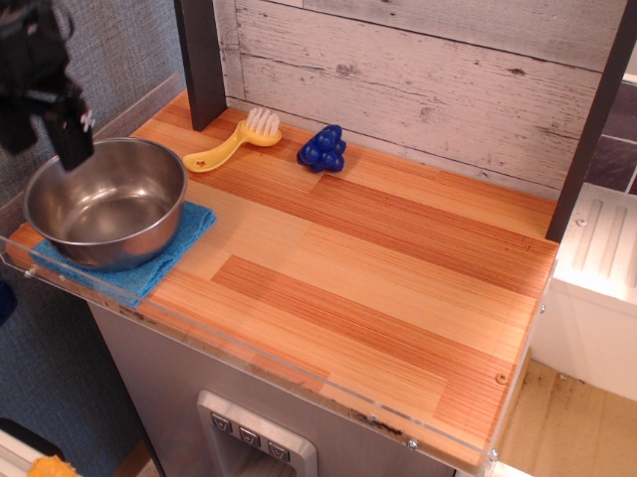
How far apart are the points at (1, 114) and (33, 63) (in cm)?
5.9
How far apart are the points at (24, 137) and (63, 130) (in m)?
0.073
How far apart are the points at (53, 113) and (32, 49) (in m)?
0.043
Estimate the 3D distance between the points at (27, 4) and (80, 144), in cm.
9.6
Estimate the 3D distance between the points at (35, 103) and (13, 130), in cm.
4.5
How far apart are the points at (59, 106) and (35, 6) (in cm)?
6.4
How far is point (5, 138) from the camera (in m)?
0.440
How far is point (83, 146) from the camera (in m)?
0.436
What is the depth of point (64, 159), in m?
0.422
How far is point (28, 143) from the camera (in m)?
0.460
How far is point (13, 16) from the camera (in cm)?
36.8
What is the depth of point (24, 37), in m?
0.386
